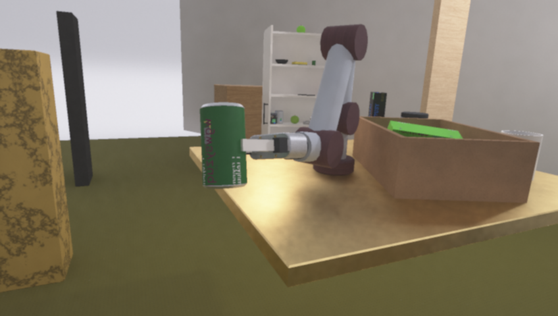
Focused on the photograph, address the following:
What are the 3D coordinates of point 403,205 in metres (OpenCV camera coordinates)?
(0.230, 0.087, 0.612)

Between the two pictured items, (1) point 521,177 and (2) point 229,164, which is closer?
(2) point 229,164

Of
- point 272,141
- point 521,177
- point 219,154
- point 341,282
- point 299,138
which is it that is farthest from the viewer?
point 341,282

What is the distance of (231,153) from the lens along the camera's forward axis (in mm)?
468

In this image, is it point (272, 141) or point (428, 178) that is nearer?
point (272, 141)

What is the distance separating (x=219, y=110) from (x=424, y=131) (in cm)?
55.8

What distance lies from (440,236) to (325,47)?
0.475 m

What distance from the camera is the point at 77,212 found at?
2146 millimetres

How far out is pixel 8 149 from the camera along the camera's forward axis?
49.33 inches

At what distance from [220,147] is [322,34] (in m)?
0.439

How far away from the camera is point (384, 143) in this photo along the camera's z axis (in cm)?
71.4

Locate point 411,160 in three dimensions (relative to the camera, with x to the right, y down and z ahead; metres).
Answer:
(0.251, 0.004, 0.628)

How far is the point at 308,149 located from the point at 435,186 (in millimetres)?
254

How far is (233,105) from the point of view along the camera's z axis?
47.2cm

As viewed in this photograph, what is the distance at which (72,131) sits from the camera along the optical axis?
2.542 metres

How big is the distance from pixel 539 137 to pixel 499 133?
0.481 ft

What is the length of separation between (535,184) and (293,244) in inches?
26.52

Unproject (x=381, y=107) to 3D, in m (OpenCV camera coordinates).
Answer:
(0.317, -0.156, 1.028)

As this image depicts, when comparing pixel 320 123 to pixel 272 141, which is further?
pixel 320 123

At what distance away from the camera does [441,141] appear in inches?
24.41

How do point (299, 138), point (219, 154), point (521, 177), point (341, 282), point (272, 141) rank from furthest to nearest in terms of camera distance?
point (341, 282) → point (521, 177) → point (299, 138) → point (272, 141) → point (219, 154)

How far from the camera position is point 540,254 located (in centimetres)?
182.5

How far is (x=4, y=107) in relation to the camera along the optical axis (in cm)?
122.0
